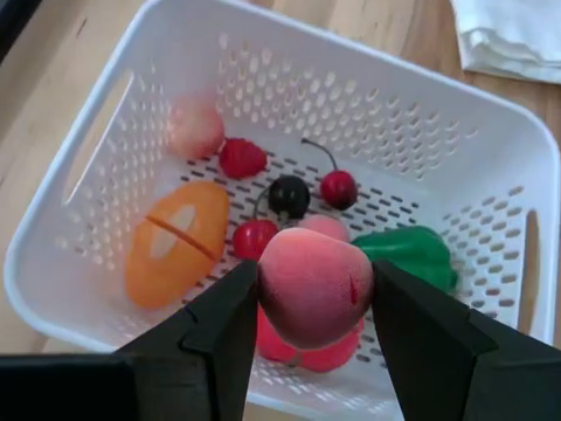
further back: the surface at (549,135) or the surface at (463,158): surface at (463,158)
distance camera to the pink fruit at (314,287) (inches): 3.7
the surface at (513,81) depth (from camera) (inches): 11.3
